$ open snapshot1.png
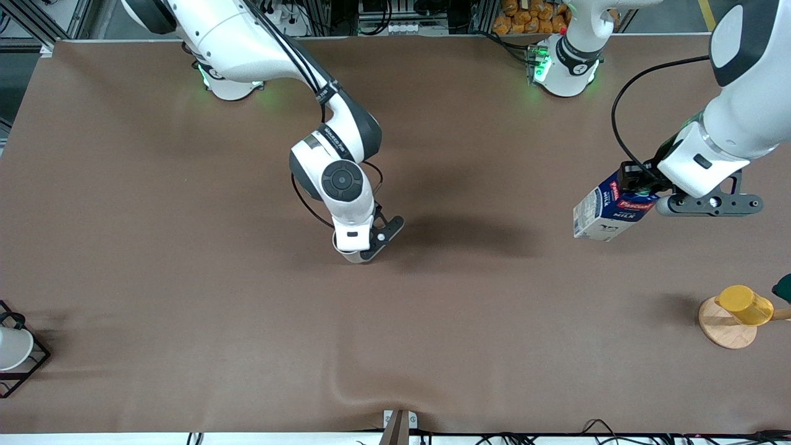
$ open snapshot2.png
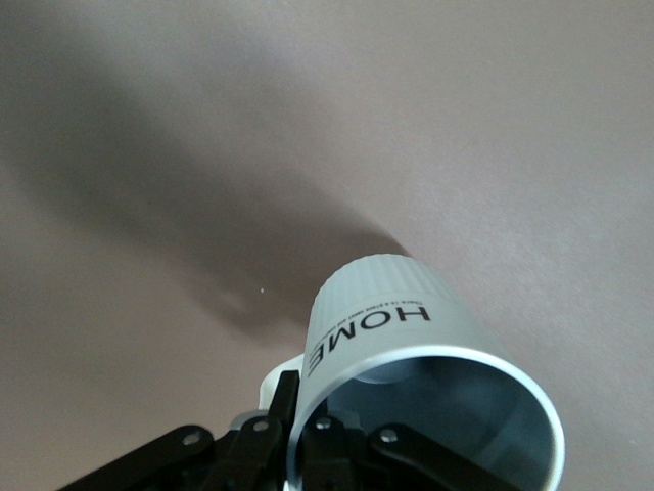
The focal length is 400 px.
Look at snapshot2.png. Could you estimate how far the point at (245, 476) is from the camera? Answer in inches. Somewhere near 3.5 inches.
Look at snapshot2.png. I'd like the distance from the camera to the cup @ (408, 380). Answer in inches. The camera is 8.4 inches from the cup @ (408, 380).
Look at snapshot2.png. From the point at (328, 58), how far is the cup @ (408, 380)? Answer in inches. About 7.0 inches.
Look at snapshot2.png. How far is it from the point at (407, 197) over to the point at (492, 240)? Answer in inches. About 2.2 inches, straight-line.
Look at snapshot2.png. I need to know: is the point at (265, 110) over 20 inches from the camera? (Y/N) N
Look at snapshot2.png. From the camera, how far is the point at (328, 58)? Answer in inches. 8.3 inches, roughly.
